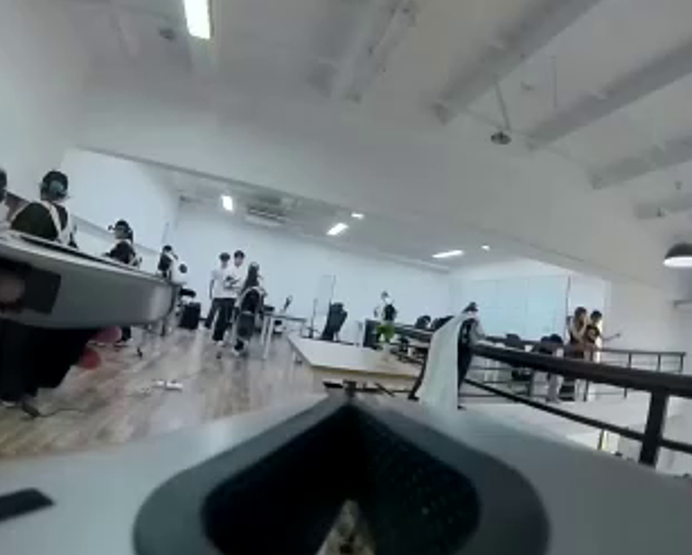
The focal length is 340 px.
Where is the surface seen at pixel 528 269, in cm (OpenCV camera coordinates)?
(297.2, -7.4, 515.5)

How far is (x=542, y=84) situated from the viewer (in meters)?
2.884

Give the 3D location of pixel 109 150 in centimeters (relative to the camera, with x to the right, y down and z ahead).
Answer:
(-242.1, -122.0, 293.6)

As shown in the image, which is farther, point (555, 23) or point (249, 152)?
point (249, 152)

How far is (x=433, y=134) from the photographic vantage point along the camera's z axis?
3.765 metres

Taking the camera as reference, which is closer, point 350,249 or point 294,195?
point 294,195

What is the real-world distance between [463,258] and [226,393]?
396.2 cm

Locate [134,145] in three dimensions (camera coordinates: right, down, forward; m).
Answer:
(-2.163, -1.274, 2.995)

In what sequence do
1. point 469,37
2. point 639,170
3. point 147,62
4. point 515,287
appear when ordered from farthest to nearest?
point 515,287 > point 639,170 > point 147,62 > point 469,37

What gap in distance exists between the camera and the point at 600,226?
14.245 feet

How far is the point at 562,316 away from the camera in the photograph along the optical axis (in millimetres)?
4875

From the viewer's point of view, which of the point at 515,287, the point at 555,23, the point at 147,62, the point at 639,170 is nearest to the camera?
the point at 555,23

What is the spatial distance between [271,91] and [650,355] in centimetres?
688.9

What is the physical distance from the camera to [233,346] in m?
5.346

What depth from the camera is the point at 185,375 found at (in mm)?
3622

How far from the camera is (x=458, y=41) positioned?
2.549 metres

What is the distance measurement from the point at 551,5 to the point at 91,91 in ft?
14.790

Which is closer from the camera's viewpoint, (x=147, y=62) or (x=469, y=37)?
(x=469, y=37)

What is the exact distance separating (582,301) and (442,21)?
4647mm

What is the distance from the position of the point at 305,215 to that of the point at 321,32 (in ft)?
9.217

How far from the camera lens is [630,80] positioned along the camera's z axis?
2.408 m

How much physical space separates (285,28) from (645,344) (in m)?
6.743

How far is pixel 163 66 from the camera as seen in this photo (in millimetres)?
3061
